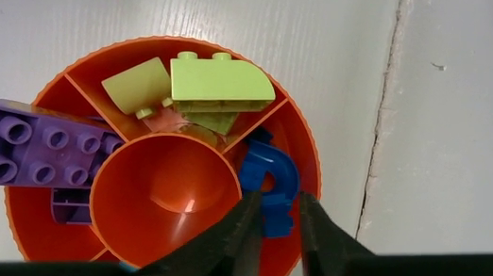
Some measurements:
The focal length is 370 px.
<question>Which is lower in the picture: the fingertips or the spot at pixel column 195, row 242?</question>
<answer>The spot at pixel column 195, row 242</answer>
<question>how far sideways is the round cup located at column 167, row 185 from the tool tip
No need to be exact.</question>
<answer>Left 8 cm</answer>
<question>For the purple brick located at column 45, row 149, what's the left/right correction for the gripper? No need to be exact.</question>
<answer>Left 10 cm</answer>
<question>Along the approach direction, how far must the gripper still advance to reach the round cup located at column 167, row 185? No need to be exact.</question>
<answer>6 cm</answer>
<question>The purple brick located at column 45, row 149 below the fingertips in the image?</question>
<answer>No</answer>
